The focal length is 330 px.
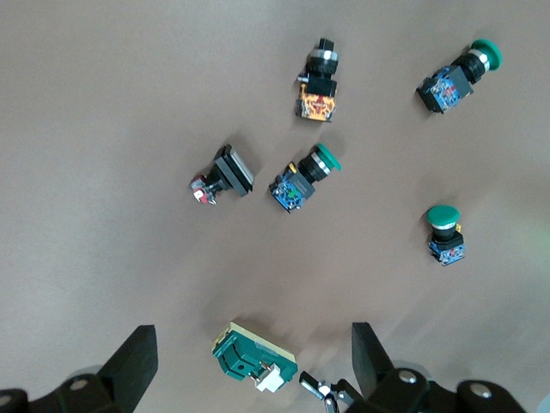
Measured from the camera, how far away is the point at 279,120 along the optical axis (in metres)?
0.36

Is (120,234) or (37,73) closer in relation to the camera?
(37,73)

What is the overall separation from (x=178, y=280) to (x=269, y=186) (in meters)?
0.16

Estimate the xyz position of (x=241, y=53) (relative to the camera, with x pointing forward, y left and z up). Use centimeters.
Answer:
(32.5, 3.5, 15.1)

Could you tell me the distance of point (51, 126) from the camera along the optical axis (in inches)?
12.60

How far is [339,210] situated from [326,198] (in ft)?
0.08

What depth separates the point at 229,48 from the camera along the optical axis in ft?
1.05

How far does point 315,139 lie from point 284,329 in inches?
10.62

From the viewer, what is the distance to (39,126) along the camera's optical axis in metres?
0.32

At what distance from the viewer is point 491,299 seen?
20.73 inches

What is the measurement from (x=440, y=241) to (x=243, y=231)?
0.26m

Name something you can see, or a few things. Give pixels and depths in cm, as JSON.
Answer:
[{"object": "switch", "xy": [255, 359], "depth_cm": 42.5}]

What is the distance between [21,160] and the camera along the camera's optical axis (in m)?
0.33

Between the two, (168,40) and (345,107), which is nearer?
(168,40)

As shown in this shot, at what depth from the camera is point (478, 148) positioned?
1.361 feet

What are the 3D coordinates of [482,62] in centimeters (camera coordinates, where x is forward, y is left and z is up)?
(34.3, -21.4, 15.2)

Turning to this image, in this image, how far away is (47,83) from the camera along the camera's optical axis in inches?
12.05

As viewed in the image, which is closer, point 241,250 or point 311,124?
point 311,124
